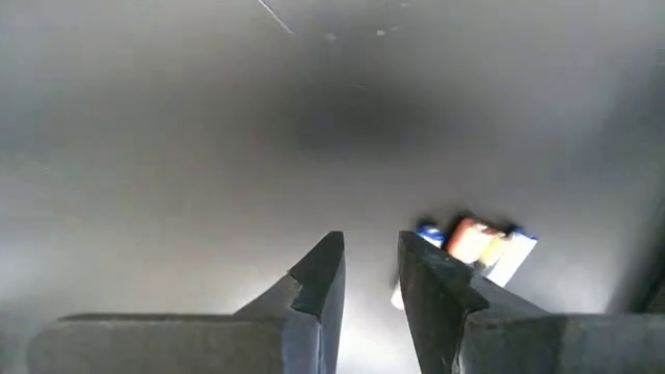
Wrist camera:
I'm trying to figure out how much farther back pixel (x=59, y=313) is than pixel (x=582, y=153). Any idea?
(A) 0.037 m
(B) 0.053 m
=> B
So how far away from us is pixel (x=442, y=134) in this picture?
(A) 0.139 m
(B) 0.024 m
(C) 0.043 m
(D) 0.077 m
=> A
How far is pixel (x=543, y=283) from where the picture was taken?
(A) 0.168 m
(B) 0.367 m
=> A
How far does pixel (x=449, y=322) sit from pixel (x=59, y=313)?
(A) 0.141 m
(B) 0.225 m
(C) 0.576 m
(D) 0.360 m
=> B
What's the z-distance of pixel (x=449, y=322) from the camera?
(A) 0.270 m
(B) 0.067 m
(C) 0.135 m
=> B
depth from camera for pixel (x=154, y=201)
(A) 0.081 m
(B) 0.307 m
(C) 0.598 m
(D) 0.158 m
=> D
